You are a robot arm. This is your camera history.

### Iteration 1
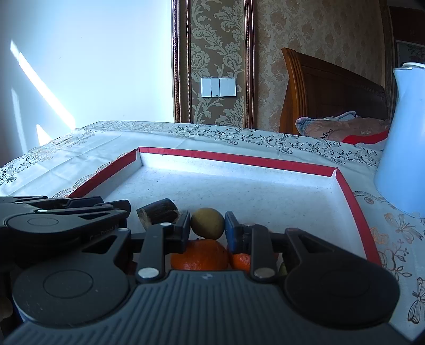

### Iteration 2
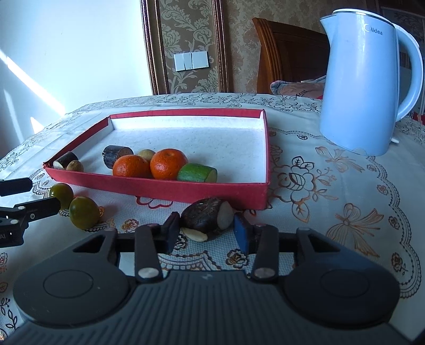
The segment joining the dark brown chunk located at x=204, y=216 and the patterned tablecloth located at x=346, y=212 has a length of 5.6 inches.
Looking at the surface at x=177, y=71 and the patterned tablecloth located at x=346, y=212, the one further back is the surface at x=177, y=71.
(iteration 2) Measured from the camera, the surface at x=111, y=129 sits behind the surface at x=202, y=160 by 4.9 inches.
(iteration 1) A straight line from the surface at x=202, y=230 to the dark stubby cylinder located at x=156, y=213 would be 2.4 inches long.
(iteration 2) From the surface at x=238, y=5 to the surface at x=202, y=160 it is 43.3 inches.
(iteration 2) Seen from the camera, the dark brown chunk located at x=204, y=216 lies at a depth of 5.0 inches.
